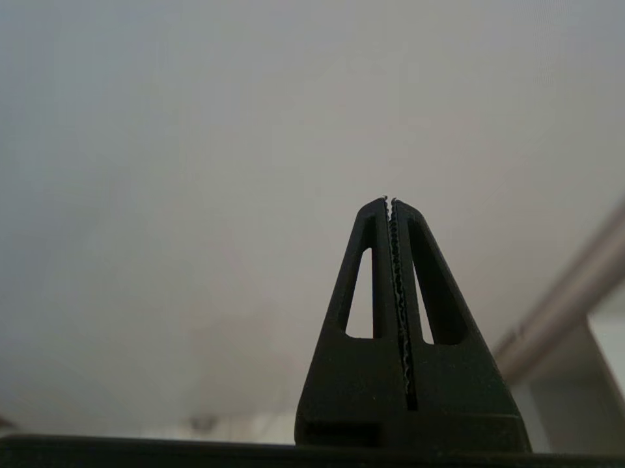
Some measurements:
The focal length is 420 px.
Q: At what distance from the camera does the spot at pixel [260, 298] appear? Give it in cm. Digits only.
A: 55.8
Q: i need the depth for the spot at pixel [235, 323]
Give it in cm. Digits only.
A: 60.4
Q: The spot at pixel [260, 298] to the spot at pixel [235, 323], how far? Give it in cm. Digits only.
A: 7.4
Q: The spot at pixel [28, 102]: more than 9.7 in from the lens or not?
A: yes
